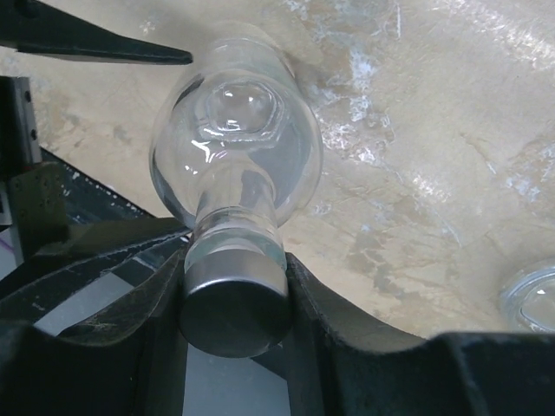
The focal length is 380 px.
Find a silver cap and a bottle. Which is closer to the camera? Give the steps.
Silver cap: at (236, 312), depth ≈ 10.7 cm
Bottle: at (236, 149), depth ≈ 17.1 cm
Comparison: 10.7 < 17.1
Closer: silver cap
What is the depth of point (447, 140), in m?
0.30
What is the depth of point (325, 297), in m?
0.10
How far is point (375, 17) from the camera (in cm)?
27.3
